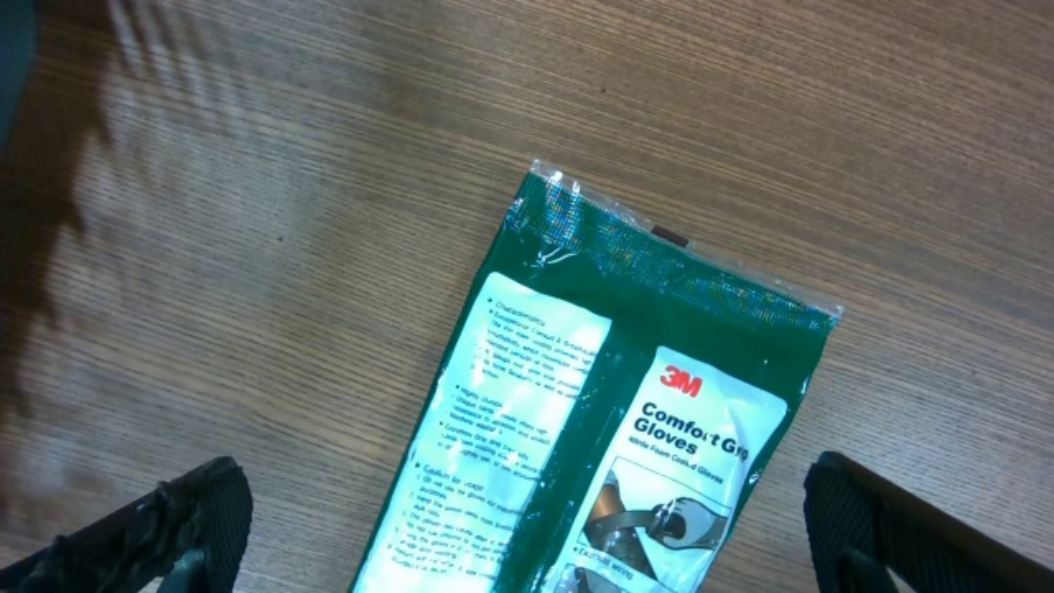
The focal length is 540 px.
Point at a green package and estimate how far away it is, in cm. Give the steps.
Location: (631, 356)
Endpoints: (438, 372), (739, 518)
Size in pixels = √((739 - 438)² + (518 - 372)²) = 335 px
Actual size ≈ 13.6 cm
Depth = focal length · actual size / size in pixels = 540 · 13.6 / 335 = 21.9 cm
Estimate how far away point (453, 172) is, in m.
0.215
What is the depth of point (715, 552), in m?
0.215
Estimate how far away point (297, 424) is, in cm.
21.3
